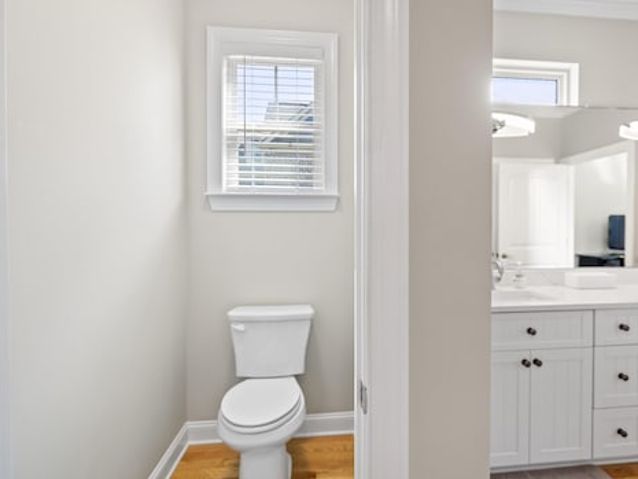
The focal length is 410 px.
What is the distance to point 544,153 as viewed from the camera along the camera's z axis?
2297 millimetres

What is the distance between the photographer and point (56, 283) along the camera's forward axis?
49.6 inches

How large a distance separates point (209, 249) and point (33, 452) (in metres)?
1.30

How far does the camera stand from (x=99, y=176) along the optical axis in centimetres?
149

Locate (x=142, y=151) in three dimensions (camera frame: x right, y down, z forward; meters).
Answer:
(-0.73, -0.37, 1.80)

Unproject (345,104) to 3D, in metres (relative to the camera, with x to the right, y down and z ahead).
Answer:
(0.16, -0.77, 2.31)

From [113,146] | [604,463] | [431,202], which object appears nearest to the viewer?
[431,202]

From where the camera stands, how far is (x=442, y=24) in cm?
76

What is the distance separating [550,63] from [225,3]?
1.93m

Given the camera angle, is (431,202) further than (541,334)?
No

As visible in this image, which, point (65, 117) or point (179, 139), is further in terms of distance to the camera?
point (179, 139)

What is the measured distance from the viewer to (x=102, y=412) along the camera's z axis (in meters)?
1.49

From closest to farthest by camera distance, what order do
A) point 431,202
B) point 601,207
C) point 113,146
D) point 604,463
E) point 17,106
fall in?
point 431,202, point 17,106, point 113,146, point 604,463, point 601,207

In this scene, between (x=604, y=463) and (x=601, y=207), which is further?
(x=601, y=207)

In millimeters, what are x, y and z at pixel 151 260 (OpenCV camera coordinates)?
(-724, 89, 1895)

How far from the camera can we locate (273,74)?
91.9 inches

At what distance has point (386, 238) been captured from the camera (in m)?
0.76

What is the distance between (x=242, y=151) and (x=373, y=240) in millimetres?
1745

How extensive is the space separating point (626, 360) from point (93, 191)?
241cm

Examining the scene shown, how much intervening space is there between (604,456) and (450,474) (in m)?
1.68

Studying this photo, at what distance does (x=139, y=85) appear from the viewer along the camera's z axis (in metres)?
1.77

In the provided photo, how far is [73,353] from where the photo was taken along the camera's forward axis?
4.35 ft

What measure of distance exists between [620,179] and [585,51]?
82 centimetres
